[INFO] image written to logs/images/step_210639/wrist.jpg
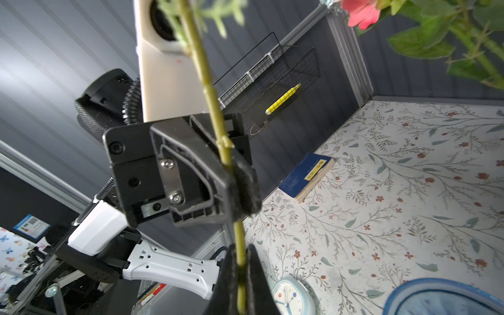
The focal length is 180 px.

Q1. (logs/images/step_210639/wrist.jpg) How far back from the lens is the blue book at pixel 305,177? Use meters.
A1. 0.624

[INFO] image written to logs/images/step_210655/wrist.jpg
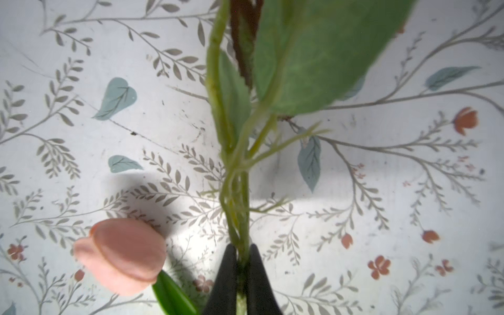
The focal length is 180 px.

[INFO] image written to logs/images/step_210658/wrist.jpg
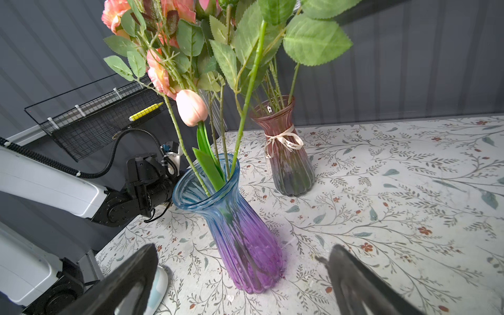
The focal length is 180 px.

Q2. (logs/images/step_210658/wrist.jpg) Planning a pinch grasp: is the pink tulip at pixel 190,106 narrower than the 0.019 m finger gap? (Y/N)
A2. N

